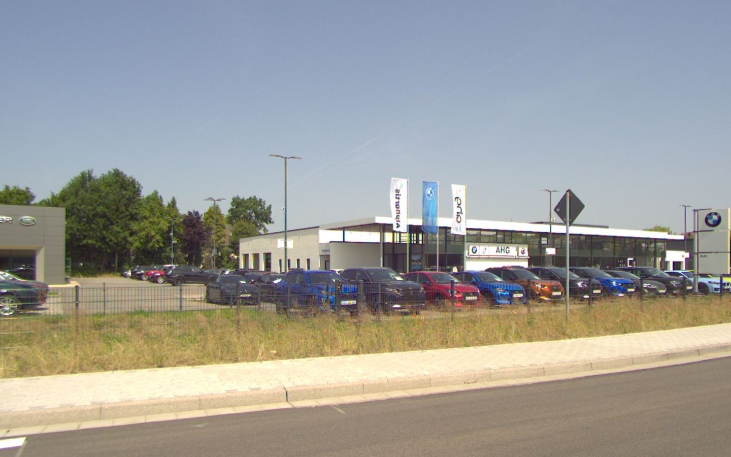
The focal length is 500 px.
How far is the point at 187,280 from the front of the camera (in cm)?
4274

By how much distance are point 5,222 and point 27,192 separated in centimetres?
4078

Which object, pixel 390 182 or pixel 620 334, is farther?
pixel 390 182

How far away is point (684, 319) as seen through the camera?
12.9 m

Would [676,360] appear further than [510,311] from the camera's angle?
No

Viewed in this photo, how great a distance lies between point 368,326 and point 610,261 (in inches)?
2725

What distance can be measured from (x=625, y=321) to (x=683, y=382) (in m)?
5.28

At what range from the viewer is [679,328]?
1164 cm

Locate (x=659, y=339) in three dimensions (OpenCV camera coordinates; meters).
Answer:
(5.89, 2.14, 10.12)

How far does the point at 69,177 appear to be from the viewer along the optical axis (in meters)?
77.5

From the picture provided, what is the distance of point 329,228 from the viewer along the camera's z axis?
61.0 metres

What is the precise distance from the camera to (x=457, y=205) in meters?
38.5

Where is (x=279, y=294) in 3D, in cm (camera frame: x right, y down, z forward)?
(-300, 222, 1729)

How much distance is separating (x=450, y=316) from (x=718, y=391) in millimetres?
4114

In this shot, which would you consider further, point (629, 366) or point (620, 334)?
point (620, 334)

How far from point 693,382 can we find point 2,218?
4816 centimetres

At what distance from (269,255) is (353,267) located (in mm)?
20817

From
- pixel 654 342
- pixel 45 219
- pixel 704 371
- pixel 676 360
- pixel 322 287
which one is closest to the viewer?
pixel 704 371

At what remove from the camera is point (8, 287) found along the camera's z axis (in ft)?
49.3

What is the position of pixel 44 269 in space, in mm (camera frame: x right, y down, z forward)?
(-27531, 3367, 41827)

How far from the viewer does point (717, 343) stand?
999 cm

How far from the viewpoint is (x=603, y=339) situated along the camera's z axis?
389 inches

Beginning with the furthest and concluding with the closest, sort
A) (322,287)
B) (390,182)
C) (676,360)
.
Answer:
(390,182)
(322,287)
(676,360)
